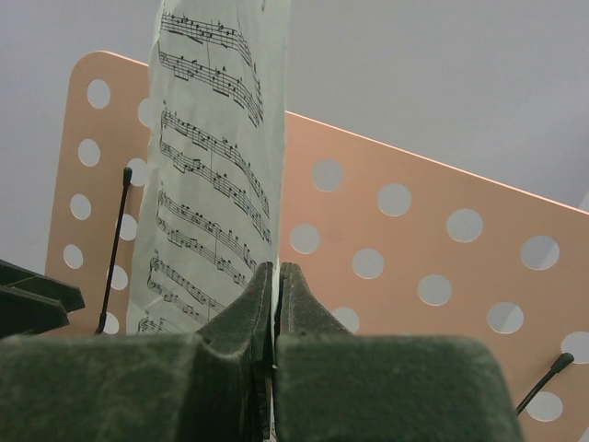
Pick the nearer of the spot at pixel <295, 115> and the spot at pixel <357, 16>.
That's the spot at pixel <295, 115>.

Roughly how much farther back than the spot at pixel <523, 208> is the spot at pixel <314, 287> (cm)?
The spot at pixel <314, 287> is 3.5 centimetres farther back.

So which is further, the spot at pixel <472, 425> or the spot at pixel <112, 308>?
My answer is the spot at pixel <112, 308>.

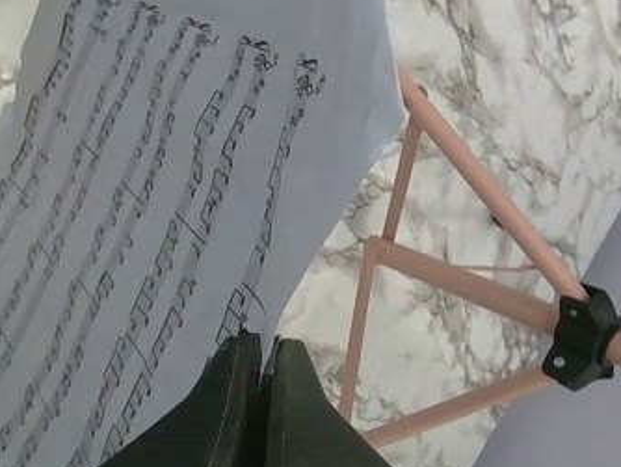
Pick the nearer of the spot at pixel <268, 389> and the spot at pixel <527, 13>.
That's the spot at pixel <268, 389>.

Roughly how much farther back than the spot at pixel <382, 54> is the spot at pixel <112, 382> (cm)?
The spot at pixel <112, 382> is 3.2 centimetres farther back.

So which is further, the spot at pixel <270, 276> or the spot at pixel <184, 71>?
My answer is the spot at pixel <184, 71>.

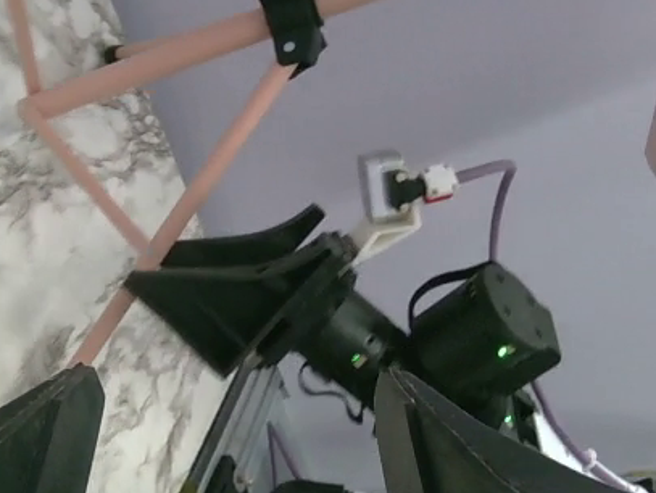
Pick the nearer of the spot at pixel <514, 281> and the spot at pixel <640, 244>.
That's the spot at pixel <514, 281>.

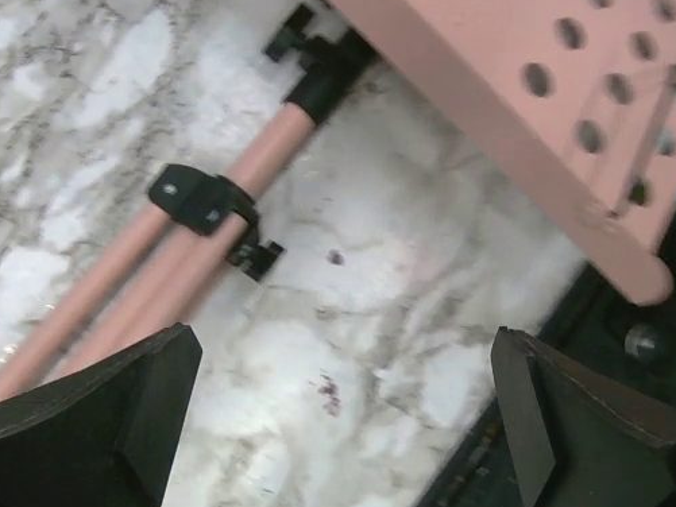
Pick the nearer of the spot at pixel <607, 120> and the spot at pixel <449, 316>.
That's the spot at pixel <607, 120>.

